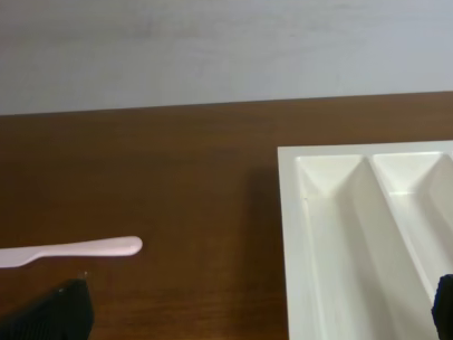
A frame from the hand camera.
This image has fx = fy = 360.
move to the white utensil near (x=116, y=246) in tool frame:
Left: 14.1 cm, down: 14.4 cm, forward: 20.2 cm
